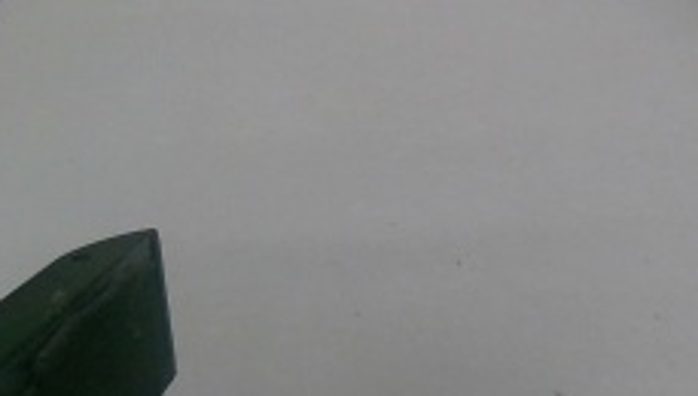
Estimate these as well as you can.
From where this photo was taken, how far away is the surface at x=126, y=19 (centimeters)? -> I'd estimate 25.0 centimeters.
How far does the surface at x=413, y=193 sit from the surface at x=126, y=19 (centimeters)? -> roughly 13.0 centimeters
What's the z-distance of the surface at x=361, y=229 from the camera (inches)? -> The depth is 7.1 inches.
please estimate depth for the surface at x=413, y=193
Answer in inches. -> 7.5 inches, roughly.
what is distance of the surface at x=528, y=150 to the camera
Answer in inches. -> I'd say 8.0 inches.
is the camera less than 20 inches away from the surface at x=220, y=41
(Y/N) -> Y
